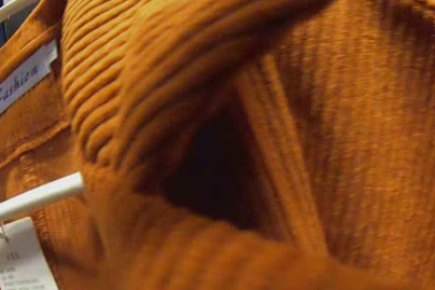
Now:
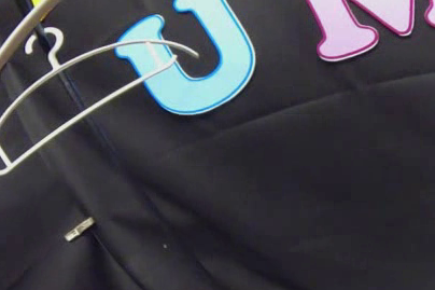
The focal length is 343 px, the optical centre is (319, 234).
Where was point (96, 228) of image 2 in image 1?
out of view
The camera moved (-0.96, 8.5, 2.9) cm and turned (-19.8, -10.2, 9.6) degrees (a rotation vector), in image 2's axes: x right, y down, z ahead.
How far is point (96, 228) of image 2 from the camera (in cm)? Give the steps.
In image 1: out of view, so can't triangulate
Estimated depth ≈ 83.7 cm
